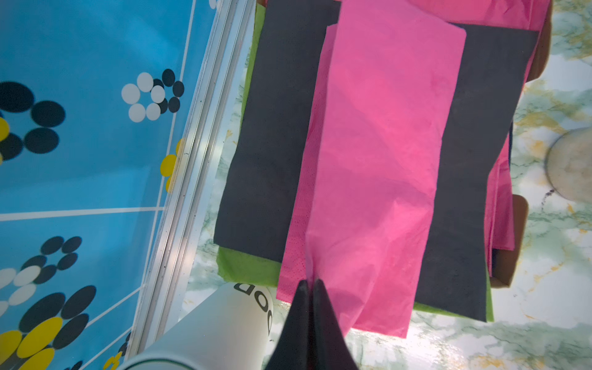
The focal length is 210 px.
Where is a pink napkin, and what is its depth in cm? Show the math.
Position in the image: (389, 60)
Edge pixels: (304, 154), (436, 179)
Apparent span = sqrt((436 - 304)**2 + (179 - 154)**2) = 134 px
Actual span ~ 9.2 cm
Depth = focal length * actual span / apparent span = 210 * 9.2 / 134 = 14.4 cm
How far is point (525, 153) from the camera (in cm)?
19.6
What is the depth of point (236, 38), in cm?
26.5
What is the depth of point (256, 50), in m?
0.158
